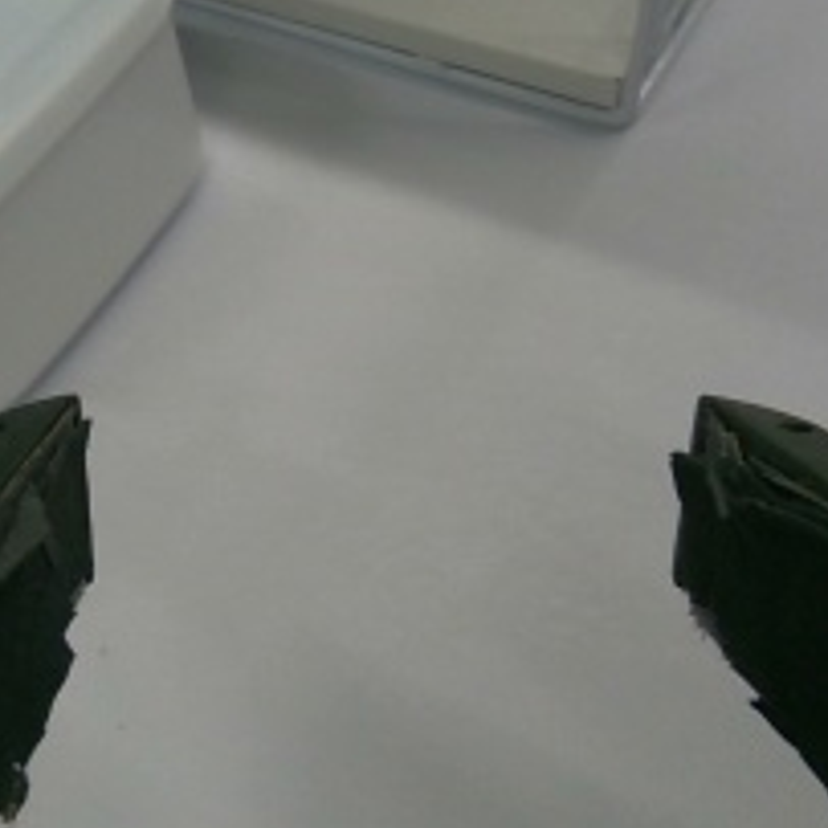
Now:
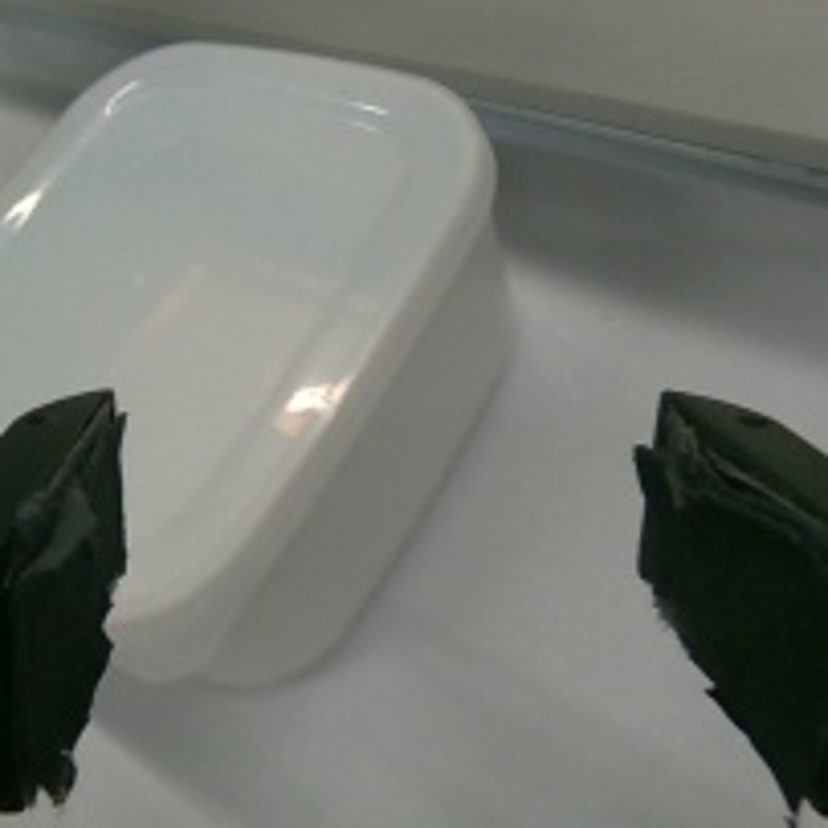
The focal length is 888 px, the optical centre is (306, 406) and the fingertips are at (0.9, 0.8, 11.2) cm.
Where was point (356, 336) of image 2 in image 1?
[42, 82]
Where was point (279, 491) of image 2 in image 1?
out of view
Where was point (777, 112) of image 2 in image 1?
[418, 16]
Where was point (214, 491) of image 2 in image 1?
out of view
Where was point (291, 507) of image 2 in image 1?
out of view
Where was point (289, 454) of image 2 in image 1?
out of view
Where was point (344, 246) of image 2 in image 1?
[36, 25]
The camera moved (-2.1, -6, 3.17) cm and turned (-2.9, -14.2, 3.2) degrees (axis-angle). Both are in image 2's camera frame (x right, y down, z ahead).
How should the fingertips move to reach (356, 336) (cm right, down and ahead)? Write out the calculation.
Match in image 1: (42, 82)
Lens distortion: small
With the camera's turn undone = (42, 82) rotated by (2.9, 14.2, -3.2) degrees = (248, 54)
Disparity in y = 54 - 336 = -282 px
Pixels from centre = 54 - 406 = -352 px
Depth = (focal length × move down - pixels from centre × move ahead) / disparity = (888 × (-6) - (-352) × 3.17) / (-282) = (-5328 - (-1115.84)) / (-282) = -4212.16 / (-282) = 14.9 cm
Right of the camera = (x - centre x) × depth / focal length = (356 - 306) × 14.9 / 888 = 0.8 cm
Down from the camera = (y - centre y) × depth / focal length = (336 - 406) × 14.9 / 888 = -1.2 cm
From the fingertips = (right, down, depth) - fingertips = (0.8, -1.2, 14.9) - (0.9, 0.8, 11.2) = (-0.1, -2.0, 3.7) cm
Between the fingers? no
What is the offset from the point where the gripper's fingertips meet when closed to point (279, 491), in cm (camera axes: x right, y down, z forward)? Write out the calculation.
Match in image 1: out of view, so can't triangulate
Depth ≈ 14.2 cm
Right of the camera = (x - centre x) × depth / focal length = (279 - 306) × 14.2 / 888 = -0.4 cm
Down from the camera = (y - centre y) × depth / focal length = (491 - 406) × 14.2 / 888 = 1.4 cm
From the fingertips = (right, down, depth) - fingertips = (-0.4, 1.4, 14.2) - (0.9, 0.8, 11.2) = (-1.3, 0.6, 3.0) cm
Between the fingers? no
